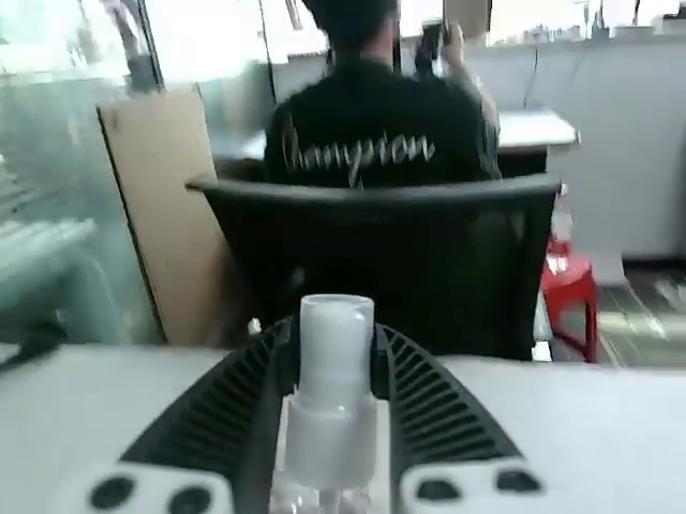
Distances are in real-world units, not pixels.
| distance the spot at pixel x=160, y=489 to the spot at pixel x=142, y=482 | 0.3 centimeters |
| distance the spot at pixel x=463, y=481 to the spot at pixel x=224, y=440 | 4.1 centimeters |
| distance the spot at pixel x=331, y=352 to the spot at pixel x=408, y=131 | 65.8 centimeters |
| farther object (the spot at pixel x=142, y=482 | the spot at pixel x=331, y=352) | The spot at pixel x=331, y=352 |
